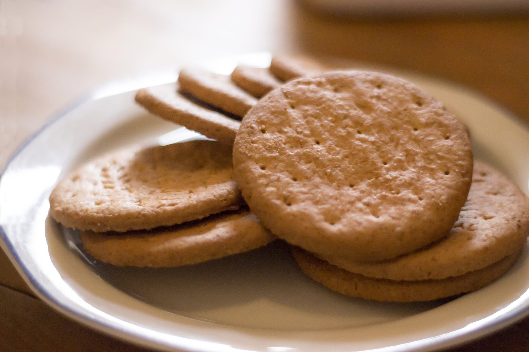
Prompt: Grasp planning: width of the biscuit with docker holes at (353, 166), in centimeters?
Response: ~6.9 centimeters

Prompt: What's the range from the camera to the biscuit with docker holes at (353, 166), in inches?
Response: ~8.0 inches

